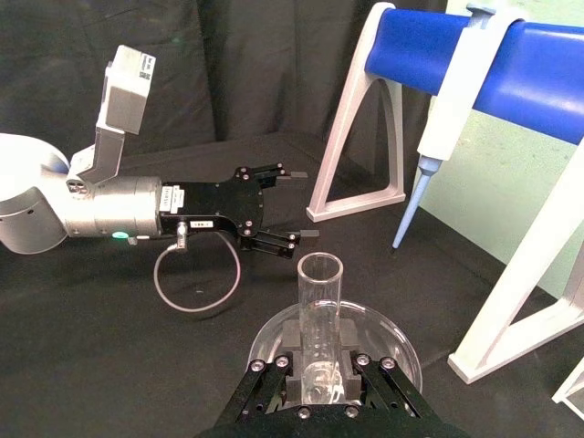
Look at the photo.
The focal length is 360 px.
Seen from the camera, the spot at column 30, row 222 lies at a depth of 302 mm.
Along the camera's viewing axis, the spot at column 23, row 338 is 346 mm out.
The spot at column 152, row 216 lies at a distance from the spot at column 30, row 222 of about 99 mm.
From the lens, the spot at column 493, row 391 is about 311 mm away.
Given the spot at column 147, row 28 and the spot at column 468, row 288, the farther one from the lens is the spot at column 147, row 28.
